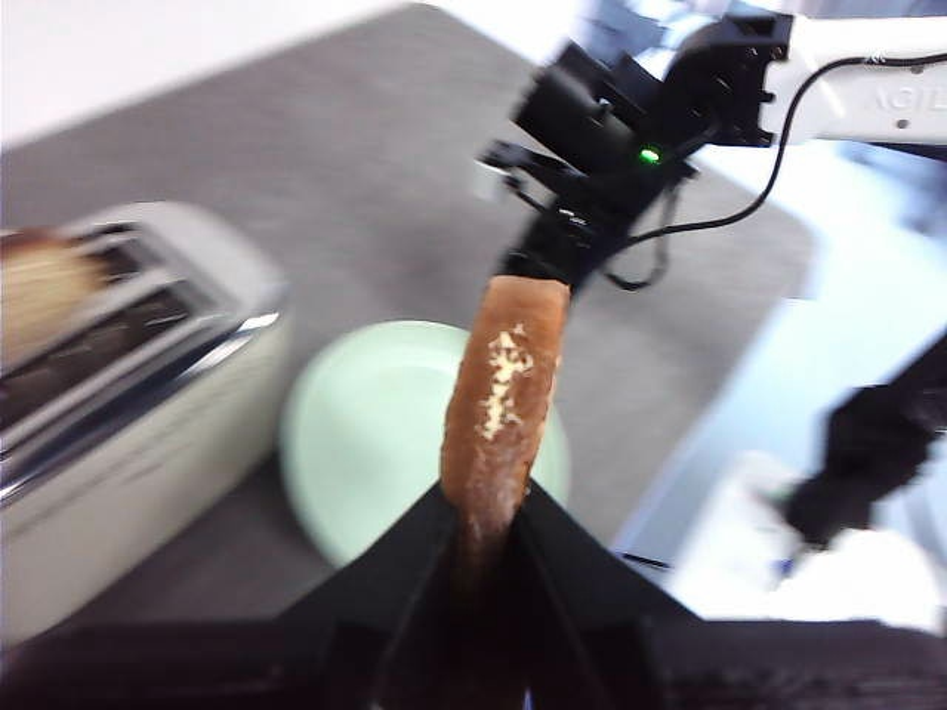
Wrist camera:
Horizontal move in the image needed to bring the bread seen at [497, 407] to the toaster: left.
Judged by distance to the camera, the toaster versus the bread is farther.
